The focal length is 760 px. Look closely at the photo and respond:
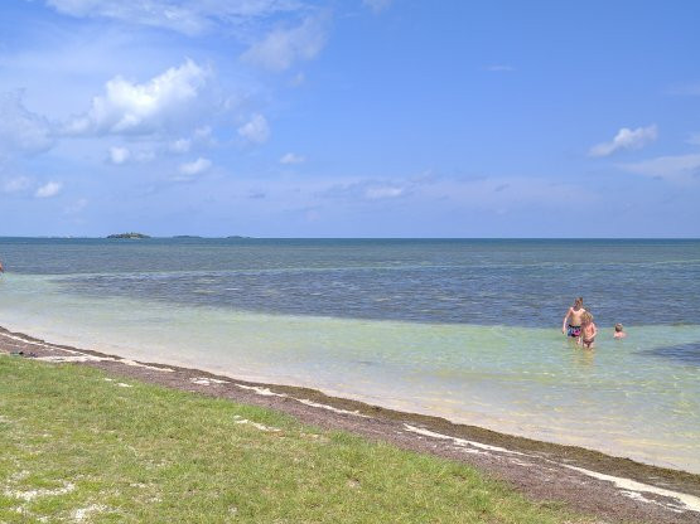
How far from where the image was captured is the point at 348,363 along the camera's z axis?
22148mm

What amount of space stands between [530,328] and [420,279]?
37.1m

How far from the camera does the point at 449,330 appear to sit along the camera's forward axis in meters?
30.2

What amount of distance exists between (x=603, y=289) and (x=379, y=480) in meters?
51.7

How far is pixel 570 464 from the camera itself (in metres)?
11.6

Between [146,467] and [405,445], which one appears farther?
[405,445]

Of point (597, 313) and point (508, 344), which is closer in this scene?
point (508, 344)

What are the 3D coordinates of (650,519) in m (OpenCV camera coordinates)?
(3.18, 2.75, 8.40)

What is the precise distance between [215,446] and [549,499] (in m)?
4.09

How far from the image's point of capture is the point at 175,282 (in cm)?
5985

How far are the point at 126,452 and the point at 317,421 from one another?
164 inches

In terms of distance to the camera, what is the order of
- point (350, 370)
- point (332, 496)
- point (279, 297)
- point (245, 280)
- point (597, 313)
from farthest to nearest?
point (245, 280)
point (279, 297)
point (597, 313)
point (350, 370)
point (332, 496)

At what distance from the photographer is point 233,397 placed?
14.7 m

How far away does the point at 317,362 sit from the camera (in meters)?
22.3

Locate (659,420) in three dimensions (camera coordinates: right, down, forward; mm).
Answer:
(6081, 3131, 15559)

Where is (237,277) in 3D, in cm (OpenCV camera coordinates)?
(-1017, 145, 6842)

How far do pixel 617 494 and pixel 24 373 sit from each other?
10.7 meters

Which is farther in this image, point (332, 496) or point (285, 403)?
point (285, 403)

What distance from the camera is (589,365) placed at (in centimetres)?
2223

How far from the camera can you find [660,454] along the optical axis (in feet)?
42.4

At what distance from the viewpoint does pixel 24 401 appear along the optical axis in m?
11.7

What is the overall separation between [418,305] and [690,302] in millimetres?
16037

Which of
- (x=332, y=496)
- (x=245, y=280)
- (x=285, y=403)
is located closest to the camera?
(x=332, y=496)
